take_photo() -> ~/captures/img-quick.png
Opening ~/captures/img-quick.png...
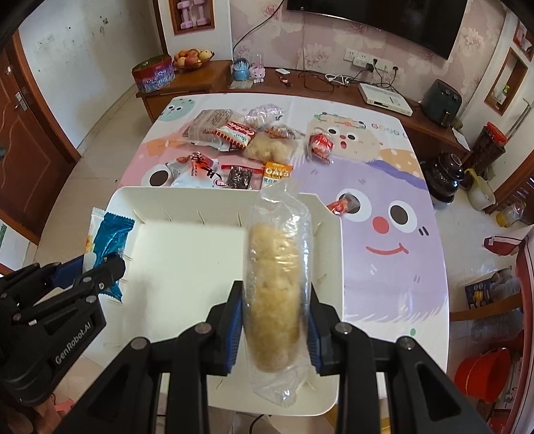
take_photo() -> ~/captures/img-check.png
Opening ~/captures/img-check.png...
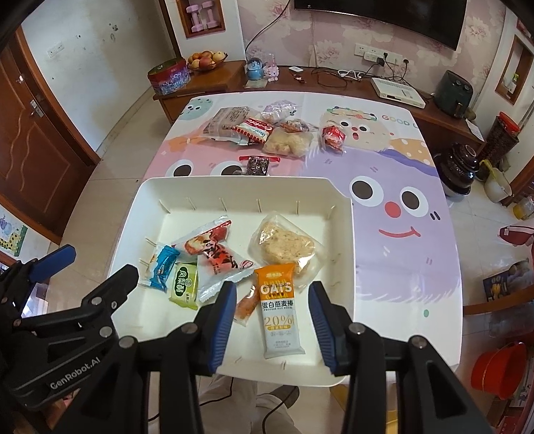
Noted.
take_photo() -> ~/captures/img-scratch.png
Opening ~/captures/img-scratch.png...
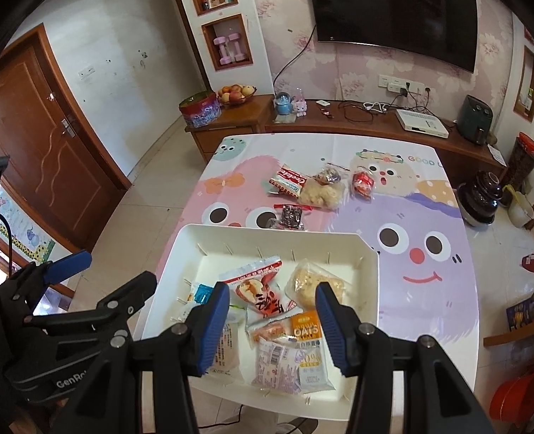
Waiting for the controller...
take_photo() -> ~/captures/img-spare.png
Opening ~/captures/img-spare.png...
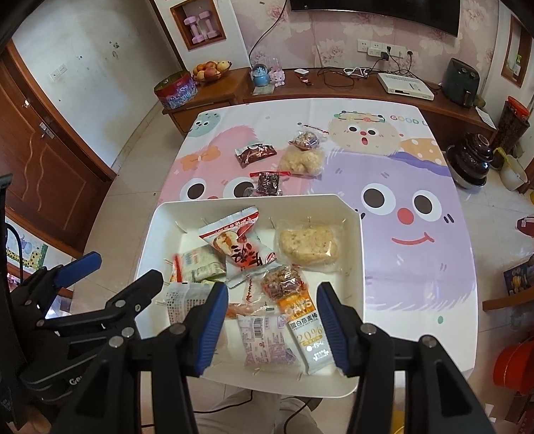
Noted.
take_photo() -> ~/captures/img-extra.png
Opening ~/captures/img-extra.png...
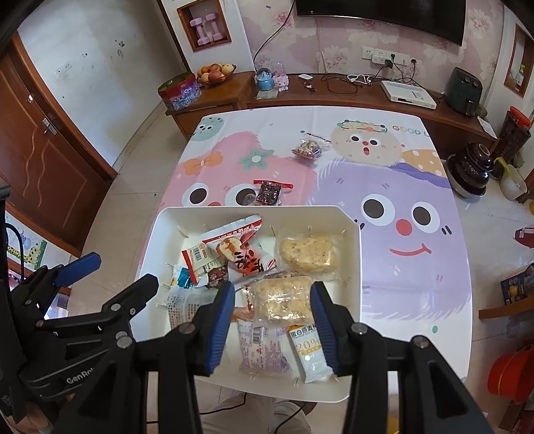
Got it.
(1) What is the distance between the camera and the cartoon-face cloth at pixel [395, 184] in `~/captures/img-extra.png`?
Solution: 37.1 centimetres
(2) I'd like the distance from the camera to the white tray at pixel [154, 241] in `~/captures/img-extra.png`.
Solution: 32.1 centimetres
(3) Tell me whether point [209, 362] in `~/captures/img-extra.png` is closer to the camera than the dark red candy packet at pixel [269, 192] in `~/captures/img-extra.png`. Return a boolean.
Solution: true
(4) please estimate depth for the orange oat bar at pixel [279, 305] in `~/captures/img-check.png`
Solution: 25.0 centimetres
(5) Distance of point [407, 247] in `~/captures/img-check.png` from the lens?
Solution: 29.9 centimetres
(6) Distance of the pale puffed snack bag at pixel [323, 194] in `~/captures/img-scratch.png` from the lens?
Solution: 41.6 centimetres
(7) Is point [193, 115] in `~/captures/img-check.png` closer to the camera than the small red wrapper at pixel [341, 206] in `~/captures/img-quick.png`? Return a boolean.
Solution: false
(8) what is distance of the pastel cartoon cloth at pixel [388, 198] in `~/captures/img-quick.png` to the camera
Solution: 35.6 centimetres
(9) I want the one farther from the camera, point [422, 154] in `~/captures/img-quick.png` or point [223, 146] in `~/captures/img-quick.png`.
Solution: point [422, 154] in `~/captures/img-quick.png`
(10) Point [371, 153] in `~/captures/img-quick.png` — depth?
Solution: 41.4 centimetres
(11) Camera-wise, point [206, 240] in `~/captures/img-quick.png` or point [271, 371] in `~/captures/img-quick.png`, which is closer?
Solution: point [271, 371] in `~/captures/img-quick.png`
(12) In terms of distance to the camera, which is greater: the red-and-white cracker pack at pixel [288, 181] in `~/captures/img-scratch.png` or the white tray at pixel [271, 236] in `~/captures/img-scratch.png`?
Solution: the red-and-white cracker pack
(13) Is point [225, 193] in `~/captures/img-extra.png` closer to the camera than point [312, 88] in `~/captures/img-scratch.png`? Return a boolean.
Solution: true
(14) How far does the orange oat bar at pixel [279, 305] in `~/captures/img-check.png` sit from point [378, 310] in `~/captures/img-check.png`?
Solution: 14.8 centimetres
